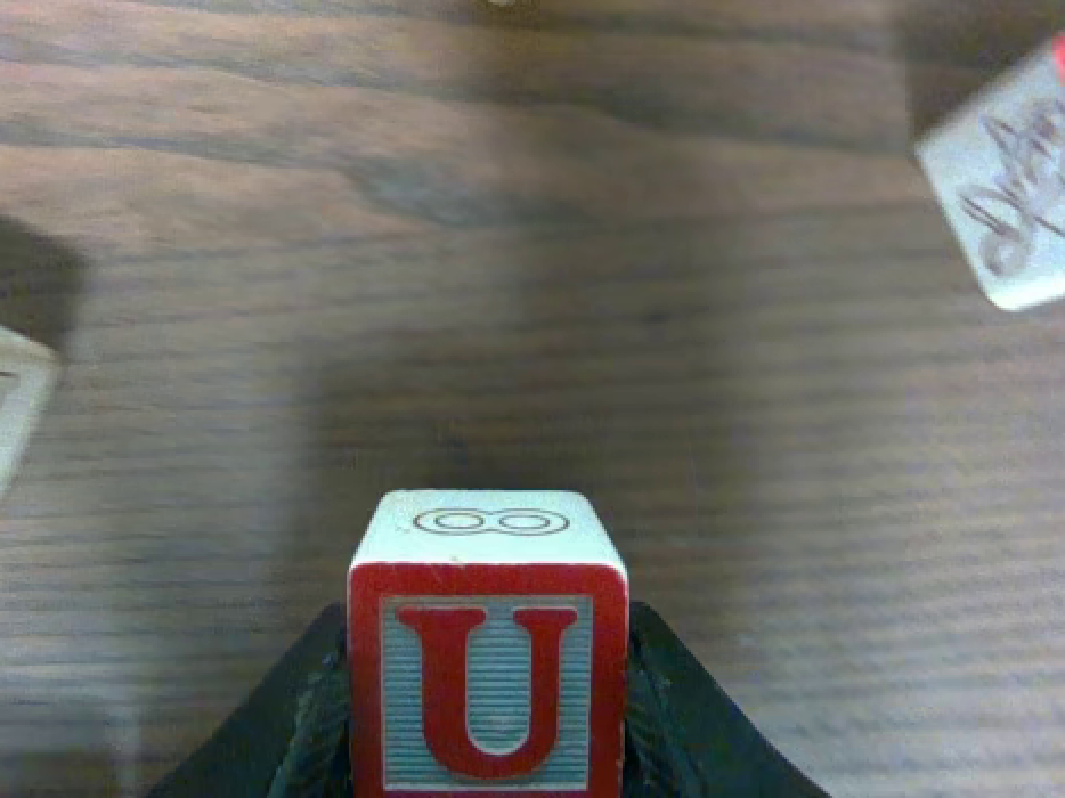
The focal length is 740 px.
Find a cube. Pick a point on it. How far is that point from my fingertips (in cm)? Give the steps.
Where the fingertips would meet: at (465, 650), depth ≈ 9.5 cm
Cube: at (491, 582), depth ≈ 7.7 cm
Forward = object depth - fingertip depth = 7.7 - 9.5 = -1.8 cm
Right of the fingertips ≈ 0.3 cm
Down from the fingertips ≈ -1.4 cm
Distance = sqrt(forward^2 + right^2 + down^2) = sqrt((-1.8)^2 + 0.3^2 + (-1.4)^2) = 2.3 cm
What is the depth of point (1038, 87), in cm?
9.6
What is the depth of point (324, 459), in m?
0.12
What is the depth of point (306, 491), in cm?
11.7
